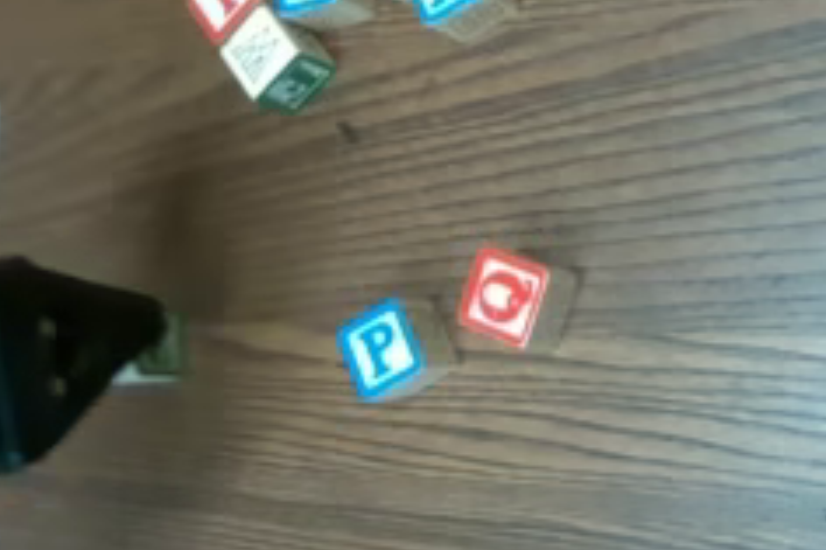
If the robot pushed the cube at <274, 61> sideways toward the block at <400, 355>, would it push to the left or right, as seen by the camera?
right

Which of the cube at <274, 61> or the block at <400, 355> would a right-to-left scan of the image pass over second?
the cube

